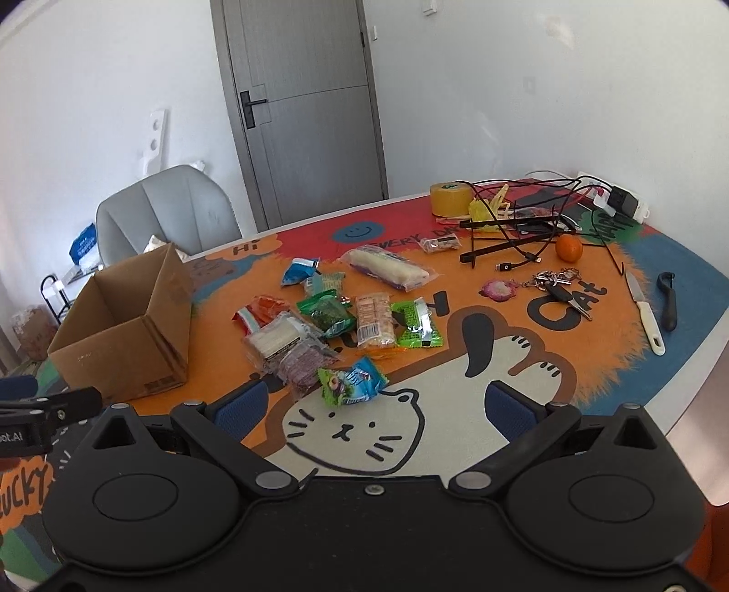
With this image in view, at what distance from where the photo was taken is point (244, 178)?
182.9 cm

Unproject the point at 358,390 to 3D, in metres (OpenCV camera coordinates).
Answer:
(-0.014, 0.077, 0.284)

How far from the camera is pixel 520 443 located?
6.7cm

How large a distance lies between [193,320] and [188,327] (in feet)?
0.219

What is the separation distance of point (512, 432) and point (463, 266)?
1.239 feet

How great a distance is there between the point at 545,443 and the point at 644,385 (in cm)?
29.4

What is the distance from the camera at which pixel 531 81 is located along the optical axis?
2.317 feet

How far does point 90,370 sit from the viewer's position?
10.59 inches

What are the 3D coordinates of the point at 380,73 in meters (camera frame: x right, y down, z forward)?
(0.031, -1.293, 1.622)

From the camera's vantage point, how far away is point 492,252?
0.482 metres

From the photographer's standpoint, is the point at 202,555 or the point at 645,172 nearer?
the point at 202,555

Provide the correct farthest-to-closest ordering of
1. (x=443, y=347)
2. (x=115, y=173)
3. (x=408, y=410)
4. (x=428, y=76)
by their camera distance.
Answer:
1. (x=115, y=173)
2. (x=428, y=76)
3. (x=443, y=347)
4. (x=408, y=410)

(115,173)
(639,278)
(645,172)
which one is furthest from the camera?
(115,173)

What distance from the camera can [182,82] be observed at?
1.394 metres

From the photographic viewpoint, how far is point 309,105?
5.698 ft

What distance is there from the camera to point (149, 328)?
0.924ft

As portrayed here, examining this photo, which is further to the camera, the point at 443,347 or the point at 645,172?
the point at 645,172

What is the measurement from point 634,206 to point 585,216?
11.1cm

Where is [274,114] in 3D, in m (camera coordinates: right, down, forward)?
(-0.579, -1.075, 1.695)

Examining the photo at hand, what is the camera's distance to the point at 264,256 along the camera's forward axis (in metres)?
0.572

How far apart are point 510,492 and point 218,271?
1.953 feet

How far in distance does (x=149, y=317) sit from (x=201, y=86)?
185.8 cm

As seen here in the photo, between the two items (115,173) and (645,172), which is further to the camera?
(115,173)
